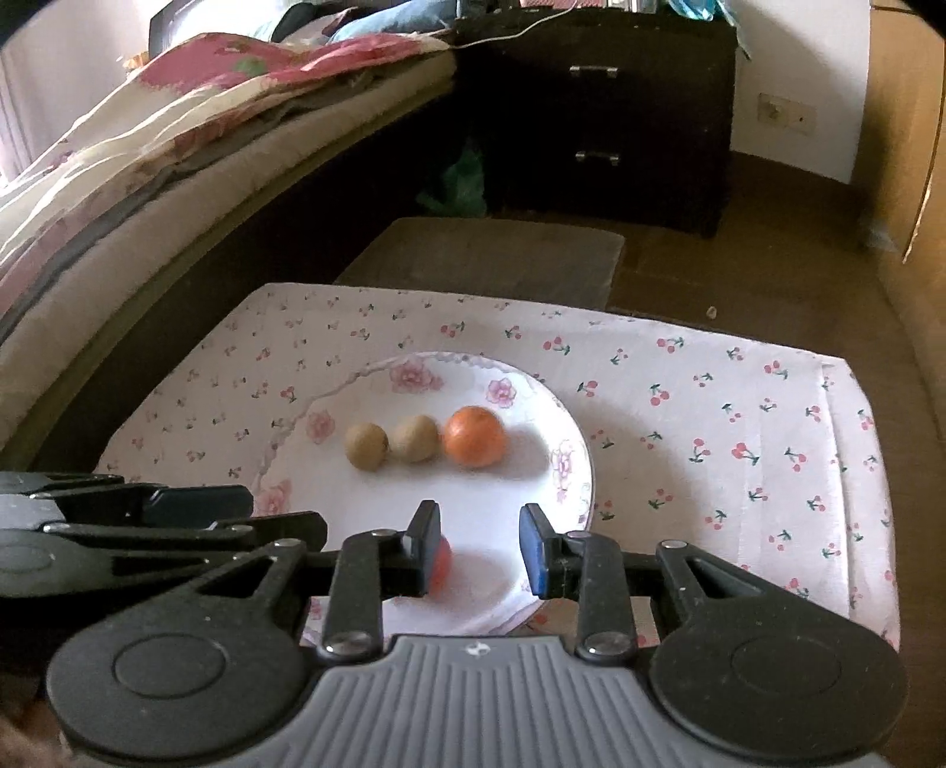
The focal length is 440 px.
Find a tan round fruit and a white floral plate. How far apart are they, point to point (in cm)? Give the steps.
Tan round fruit: pixel (366, 441), depth: about 24.8 cm
White floral plate: pixel (547, 465), depth: about 23.2 cm
Gap in the image plane: about 10.2 cm
Depth gap = 24.8 - 23.2 = 1.6 cm
Straight-line distance = sqrt(gap in the image plane^2 + depth gap^2) = sqrt(10.2^2 + 1.6^2) = 10.3 cm
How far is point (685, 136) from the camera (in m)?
0.68
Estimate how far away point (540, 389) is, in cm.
24.3
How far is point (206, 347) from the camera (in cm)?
37.9
